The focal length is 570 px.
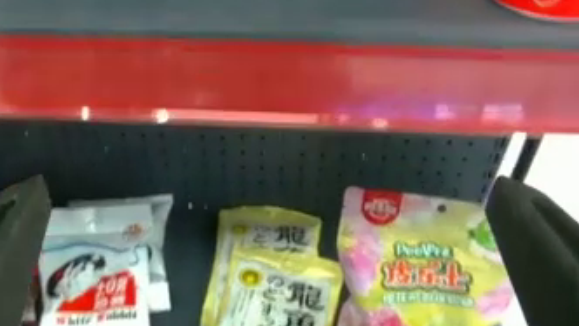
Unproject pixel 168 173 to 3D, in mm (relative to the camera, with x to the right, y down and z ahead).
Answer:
(-159, 15, 747)

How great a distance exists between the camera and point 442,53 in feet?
0.96

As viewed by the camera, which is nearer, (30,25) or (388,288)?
(30,25)

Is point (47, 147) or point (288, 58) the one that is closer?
point (288, 58)

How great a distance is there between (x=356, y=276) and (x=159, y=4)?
35.4 centimetres

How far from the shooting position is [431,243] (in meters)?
0.54

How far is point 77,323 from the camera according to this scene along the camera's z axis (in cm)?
59.6

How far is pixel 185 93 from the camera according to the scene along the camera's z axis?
28.5 cm

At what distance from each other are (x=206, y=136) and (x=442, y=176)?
0.31m

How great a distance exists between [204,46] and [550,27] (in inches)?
6.71

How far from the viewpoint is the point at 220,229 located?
730 millimetres

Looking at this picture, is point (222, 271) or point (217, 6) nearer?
point (217, 6)

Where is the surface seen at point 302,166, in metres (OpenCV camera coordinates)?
(0.016, 0.007, 0.746)

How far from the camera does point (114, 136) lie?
709mm

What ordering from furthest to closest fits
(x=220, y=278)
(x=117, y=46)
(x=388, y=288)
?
(x=220, y=278)
(x=388, y=288)
(x=117, y=46)

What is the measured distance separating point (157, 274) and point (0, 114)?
0.40 m

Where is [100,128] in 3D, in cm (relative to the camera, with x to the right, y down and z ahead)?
(-23.5, -4.3, 70.1)

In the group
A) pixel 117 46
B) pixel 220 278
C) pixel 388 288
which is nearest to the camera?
pixel 117 46

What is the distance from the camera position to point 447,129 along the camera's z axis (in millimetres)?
304

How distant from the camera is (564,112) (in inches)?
11.93

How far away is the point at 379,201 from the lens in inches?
21.35

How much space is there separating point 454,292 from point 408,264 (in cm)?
5.2

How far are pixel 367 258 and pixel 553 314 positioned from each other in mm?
459
